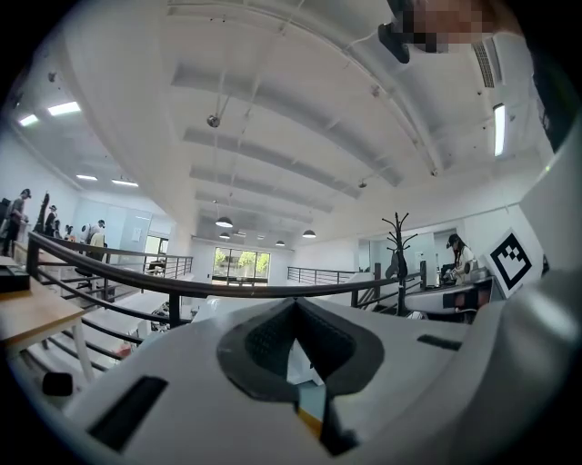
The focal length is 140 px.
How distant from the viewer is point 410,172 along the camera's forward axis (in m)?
3.078

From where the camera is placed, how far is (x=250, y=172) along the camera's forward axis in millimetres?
3850

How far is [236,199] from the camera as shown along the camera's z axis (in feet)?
16.246

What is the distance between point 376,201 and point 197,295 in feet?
17.399

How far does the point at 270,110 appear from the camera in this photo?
72.90 inches

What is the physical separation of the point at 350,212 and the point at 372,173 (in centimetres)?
195.8

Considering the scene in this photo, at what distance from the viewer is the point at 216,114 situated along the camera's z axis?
1.439 meters

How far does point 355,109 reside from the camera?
1865mm

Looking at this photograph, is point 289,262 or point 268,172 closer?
point 268,172

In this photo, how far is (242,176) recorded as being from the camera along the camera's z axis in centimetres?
404.0

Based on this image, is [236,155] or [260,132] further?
[236,155]

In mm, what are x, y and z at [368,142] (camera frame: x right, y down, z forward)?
(1728, -1988, 2553)

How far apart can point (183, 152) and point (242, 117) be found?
6.391 feet

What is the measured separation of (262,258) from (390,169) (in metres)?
6.026

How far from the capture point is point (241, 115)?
83.63 inches

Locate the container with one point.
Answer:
[309,419]

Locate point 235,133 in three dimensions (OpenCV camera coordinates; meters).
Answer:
(-1.297, -2.177, 2.601)

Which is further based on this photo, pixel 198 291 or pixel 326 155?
pixel 326 155
